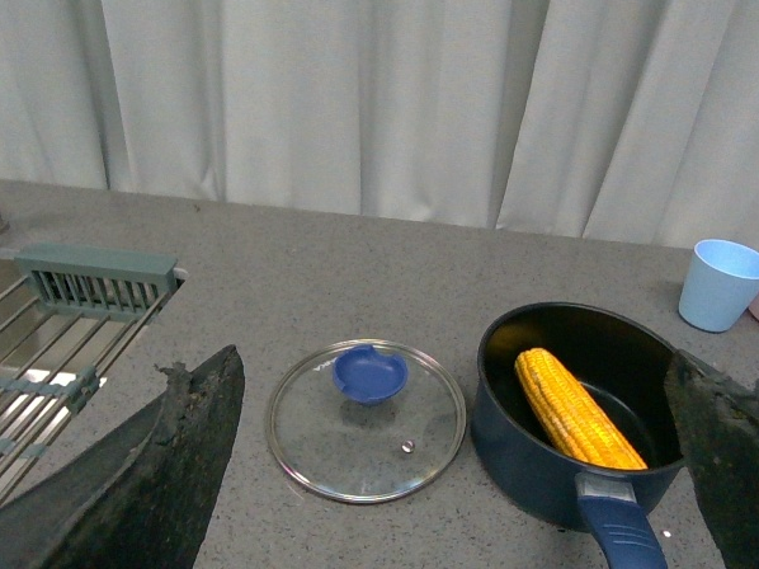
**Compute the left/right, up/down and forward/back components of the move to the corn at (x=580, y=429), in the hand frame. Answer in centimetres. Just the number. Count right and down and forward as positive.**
(11.7, 21.2, 17.8)

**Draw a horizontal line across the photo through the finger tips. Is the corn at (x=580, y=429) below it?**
yes

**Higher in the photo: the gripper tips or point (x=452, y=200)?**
point (x=452, y=200)

